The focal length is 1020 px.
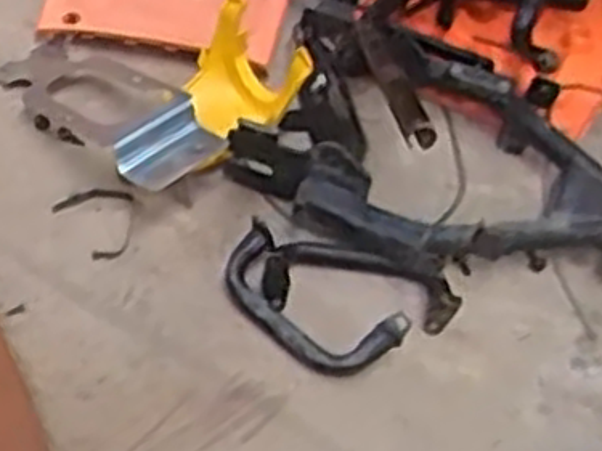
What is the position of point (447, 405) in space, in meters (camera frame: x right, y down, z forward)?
(0.103, 0.134, 0.814)

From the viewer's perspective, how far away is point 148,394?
0.796 meters

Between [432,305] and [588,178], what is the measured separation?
0.189m

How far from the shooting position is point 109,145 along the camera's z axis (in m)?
0.854

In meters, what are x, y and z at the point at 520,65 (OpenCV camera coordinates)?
(0.191, -0.146, 1.018)

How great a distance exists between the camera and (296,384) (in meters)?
0.806

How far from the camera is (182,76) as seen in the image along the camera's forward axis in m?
0.981

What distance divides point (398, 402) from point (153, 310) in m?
0.200

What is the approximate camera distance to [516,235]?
35.04 inches

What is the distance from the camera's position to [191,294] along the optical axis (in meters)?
0.836

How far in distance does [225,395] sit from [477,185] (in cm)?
33.0

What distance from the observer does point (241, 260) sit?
83.7 cm

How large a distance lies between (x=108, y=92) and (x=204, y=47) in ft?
0.327

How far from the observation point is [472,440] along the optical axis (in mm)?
789

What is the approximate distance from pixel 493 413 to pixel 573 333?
0.385 ft

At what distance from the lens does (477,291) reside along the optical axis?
909mm

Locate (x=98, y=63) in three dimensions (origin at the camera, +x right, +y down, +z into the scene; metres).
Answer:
(-0.193, -0.157, 0.977)

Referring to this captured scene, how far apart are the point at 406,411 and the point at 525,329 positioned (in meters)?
0.135
